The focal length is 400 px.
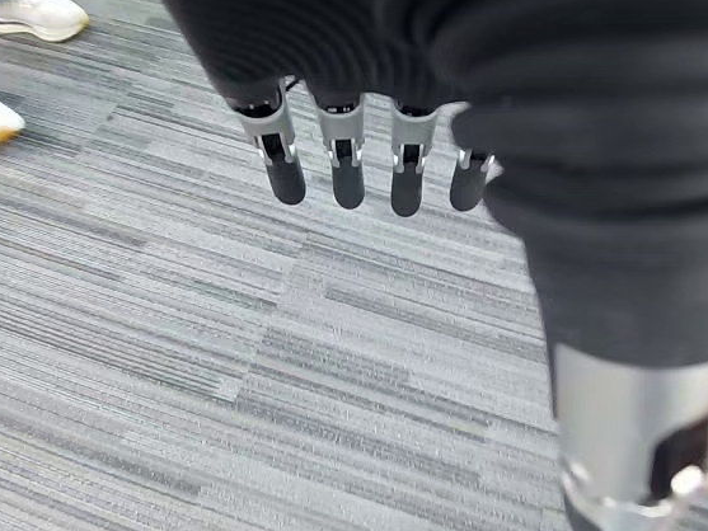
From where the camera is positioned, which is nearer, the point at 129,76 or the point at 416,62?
the point at 416,62

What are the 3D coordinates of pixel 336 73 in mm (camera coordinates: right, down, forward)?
(-3, -38, 82)

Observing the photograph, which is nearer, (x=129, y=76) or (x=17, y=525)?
(x=17, y=525)

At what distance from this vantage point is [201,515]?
0.476 metres

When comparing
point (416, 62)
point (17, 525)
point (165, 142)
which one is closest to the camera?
point (416, 62)

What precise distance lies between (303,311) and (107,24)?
2.610 feet

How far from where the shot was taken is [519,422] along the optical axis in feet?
1.737

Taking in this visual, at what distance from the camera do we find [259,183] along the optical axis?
0.710 meters

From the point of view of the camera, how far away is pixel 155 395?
542mm

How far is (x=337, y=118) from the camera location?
0.491 feet

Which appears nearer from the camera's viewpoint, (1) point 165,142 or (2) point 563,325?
(2) point 563,325

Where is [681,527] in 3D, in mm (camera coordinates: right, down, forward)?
(403, 323, 460)

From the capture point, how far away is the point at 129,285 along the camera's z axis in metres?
0.618

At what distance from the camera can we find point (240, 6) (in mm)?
73

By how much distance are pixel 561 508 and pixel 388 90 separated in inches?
23.03

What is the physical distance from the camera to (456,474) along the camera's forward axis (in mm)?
498

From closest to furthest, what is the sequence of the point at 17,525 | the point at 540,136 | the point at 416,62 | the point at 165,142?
the point at 540,136
the point at 416,62
the point at 17,525
the point at 165,142

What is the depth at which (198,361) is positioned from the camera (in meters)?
0.564

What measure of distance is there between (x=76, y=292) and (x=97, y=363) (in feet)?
0.405

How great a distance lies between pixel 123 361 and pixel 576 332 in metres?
0.629

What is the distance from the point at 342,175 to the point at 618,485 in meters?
0.156

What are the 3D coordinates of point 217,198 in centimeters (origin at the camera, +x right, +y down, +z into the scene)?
(-23.1, -11.2, 69.3)

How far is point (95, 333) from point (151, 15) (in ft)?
2.376
